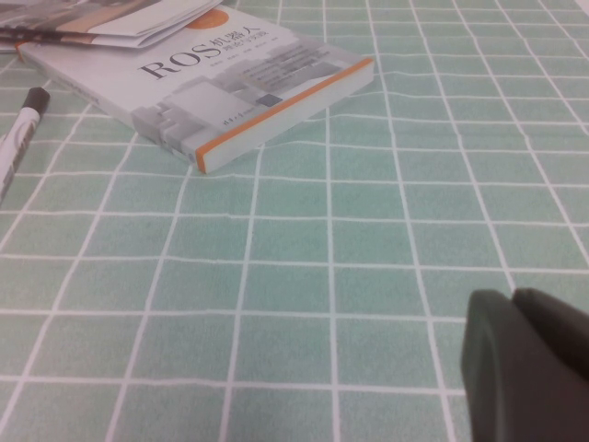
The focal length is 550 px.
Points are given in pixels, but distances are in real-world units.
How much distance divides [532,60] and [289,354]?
0.38 m

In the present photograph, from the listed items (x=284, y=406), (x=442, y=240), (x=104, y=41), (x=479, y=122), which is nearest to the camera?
(x=284, y=406)

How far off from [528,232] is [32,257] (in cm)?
27.9

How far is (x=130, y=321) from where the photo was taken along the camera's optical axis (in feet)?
0.89

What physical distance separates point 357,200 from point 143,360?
16.3 cm

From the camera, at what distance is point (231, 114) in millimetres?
388

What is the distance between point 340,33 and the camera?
528 millimetres

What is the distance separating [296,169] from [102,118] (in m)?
0.16

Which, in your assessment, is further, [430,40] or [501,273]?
[430,40]

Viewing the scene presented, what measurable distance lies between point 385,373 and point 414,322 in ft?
0.11

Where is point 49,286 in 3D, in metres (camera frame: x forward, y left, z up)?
(0.289, 0.123, -0.031)

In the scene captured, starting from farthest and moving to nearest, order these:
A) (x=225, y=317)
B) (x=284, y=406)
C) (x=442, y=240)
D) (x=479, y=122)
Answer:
(x=479, y=122), (x=442, y=240), (x=225, y=317), (x=284, y=406)

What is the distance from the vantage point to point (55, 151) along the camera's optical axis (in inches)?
15.21

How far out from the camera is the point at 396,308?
0.28m

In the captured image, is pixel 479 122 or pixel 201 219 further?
pixel 479 122

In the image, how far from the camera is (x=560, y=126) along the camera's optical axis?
41.2cm

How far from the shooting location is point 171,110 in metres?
0.40

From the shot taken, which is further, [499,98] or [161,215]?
[499,98]

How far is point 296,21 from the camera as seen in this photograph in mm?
555

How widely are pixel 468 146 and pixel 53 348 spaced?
0.960 ft

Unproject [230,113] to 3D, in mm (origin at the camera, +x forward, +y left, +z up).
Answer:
(389, 39, 80)

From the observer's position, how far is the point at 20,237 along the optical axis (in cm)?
31.9

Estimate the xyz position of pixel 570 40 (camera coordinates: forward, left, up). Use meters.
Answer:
(0.527, -0.266, 0.176)
